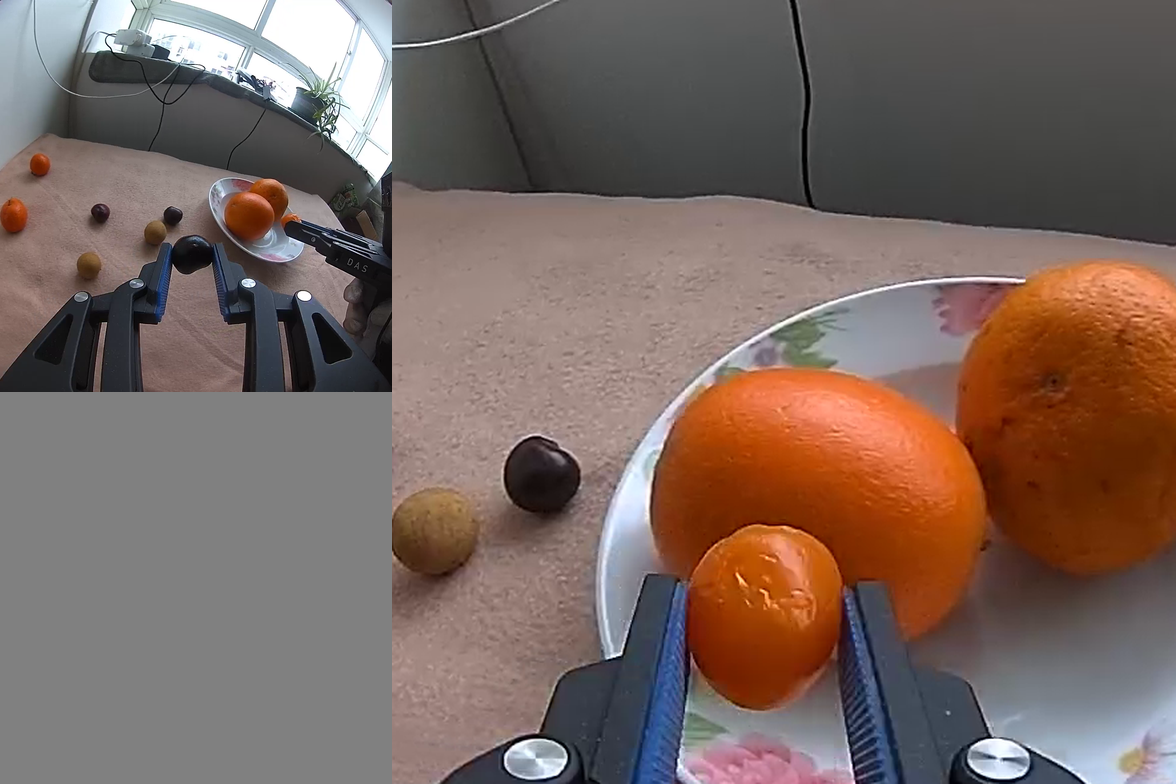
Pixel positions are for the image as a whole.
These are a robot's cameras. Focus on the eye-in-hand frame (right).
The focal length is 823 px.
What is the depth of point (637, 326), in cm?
31.9
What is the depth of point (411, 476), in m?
0.285
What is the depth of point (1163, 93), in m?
0.368
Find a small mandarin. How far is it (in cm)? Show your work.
Position in the image: (762, 613)
Endpoints: (757, 711), (769, 526)
Size in the image = √((769 − 757)² + (711 − 526)²) = 185 px
Real size ≈ 2.7 cm
Distance = focal length × real size / size in the image = 823 × 2.7 / 185 = 12.0 cm
